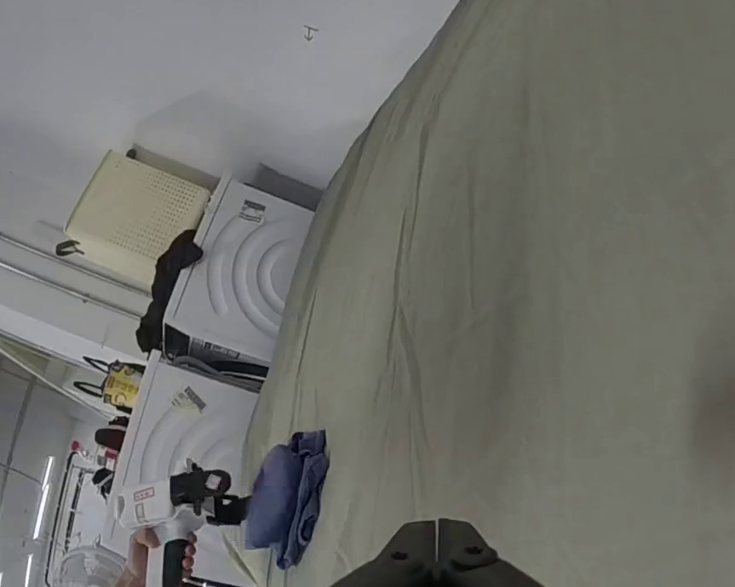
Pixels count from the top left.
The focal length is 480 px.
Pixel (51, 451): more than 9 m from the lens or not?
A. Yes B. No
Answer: B
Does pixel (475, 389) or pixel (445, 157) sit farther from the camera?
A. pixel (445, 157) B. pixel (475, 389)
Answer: A
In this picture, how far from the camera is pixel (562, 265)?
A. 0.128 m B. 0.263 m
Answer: B
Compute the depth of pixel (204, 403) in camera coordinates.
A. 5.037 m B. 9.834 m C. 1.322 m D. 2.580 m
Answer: C
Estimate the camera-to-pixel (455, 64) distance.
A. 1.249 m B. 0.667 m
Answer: B
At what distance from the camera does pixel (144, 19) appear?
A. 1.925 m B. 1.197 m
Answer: B
